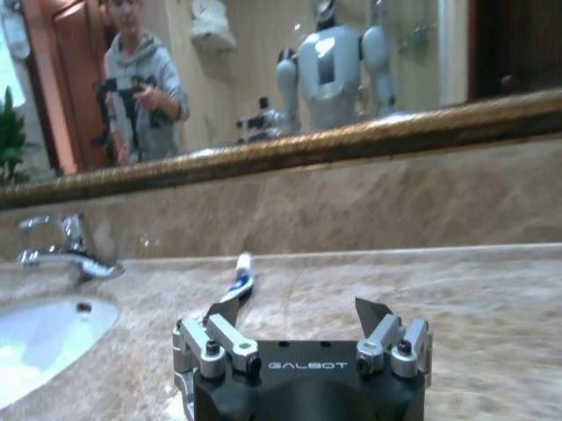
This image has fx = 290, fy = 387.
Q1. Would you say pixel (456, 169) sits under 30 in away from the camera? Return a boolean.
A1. true

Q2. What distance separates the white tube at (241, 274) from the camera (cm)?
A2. Its depth is about 49.4 cm.

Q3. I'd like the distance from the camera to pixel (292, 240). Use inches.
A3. The depth is 22.8 in.

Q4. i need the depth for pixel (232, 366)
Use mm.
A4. Close to 124 mm.

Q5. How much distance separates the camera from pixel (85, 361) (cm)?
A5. 38.4 cm from the camera.

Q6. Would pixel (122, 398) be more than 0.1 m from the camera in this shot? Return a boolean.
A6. true

